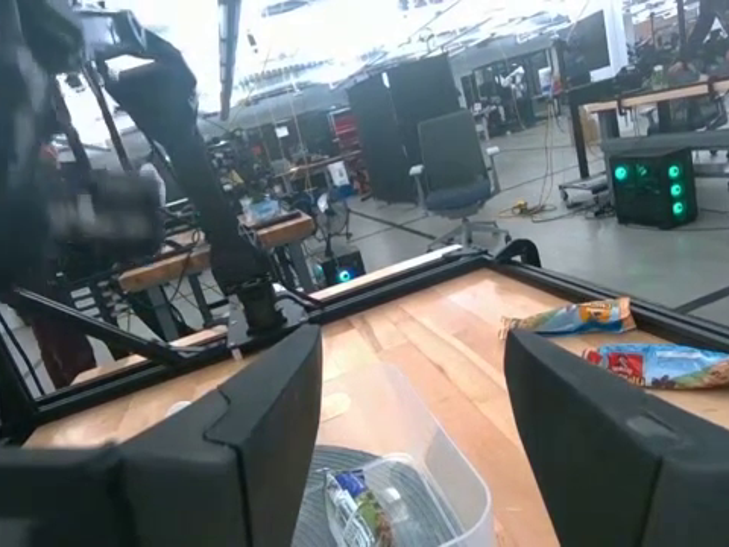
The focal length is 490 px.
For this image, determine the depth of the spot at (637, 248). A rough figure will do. 308 cm
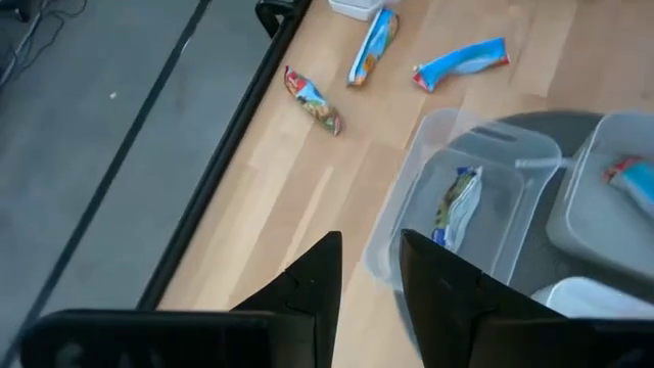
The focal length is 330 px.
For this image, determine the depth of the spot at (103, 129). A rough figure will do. 186 cm
